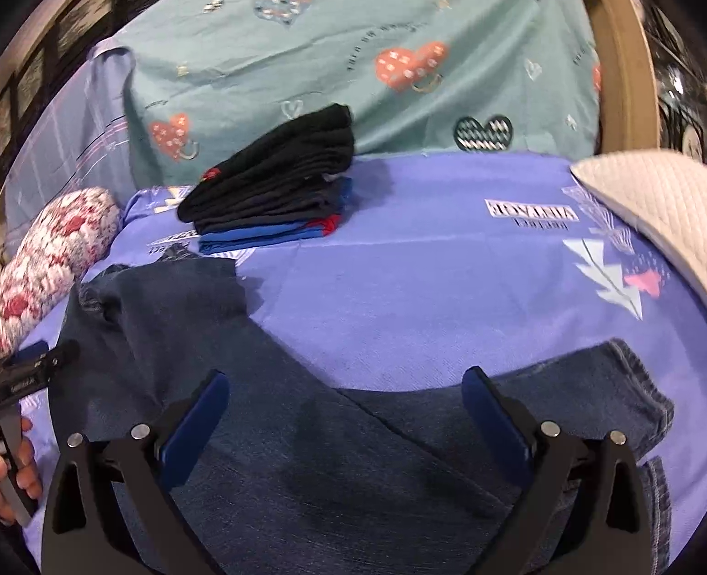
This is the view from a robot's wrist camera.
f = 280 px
### distance camera point (542,103)
[cm] No need to be exact.
44 centimeters

### Of point (439,363) and point (158,213), which one is farther from the camera?
Point (158,213)

### what depth is point (465,217) at
[cm] No need to be exact.
37 centimeters

### Is point (242,446) or point (577,306) the nearer one?
Point (242,446)

### depth of point (499,189)
[cm] No need to be exact.
41 centimeters

### What's the 3D distance point (158,213) to point (577,306)? [cm] No need to be exact.
81 centimeters

